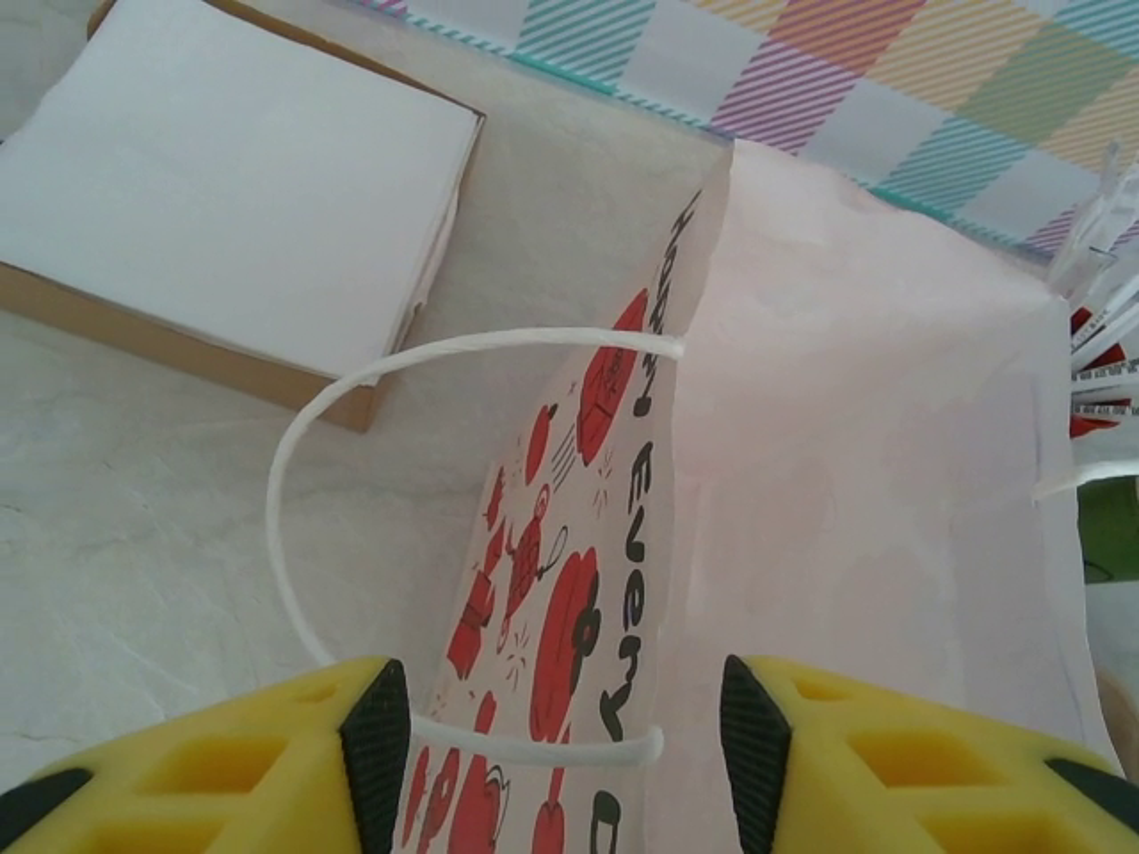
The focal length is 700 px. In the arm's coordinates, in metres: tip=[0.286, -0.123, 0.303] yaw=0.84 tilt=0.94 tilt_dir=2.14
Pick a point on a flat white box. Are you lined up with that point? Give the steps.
Flat white box: pixel (216, 178)
Going straight down, the gripper lands at: (357, 739)
Offset right in the picture ≈ -0.108 m
Offset up in the picture ≈ 0.263 m
Picture right, in the arm's axes = (cos(yaw), sin(yaw)) = (cos(0.84), sin(0.84)) = (0.667, 0.745)
Picture up, in the arm's axes = (-sin(yaw), cos(yaw)) = (-0.745, 0.667)
Move = offset right * picture right + offset up * picture up = -0.108 * (0.667, 0.745) + 0.263 * (-0.745, 0.667) = (-0.268, 0.095) m
Goal = tip + move = (0.286, -0.123) + (-0.268, 0.095) = (0.018, -0.028) m
Distance to move = sqrt((-0.268)^2 + 0.095^2) = 0.284 m
Lined up (within 0.02 m)? 0.284 >= 0.02, so no
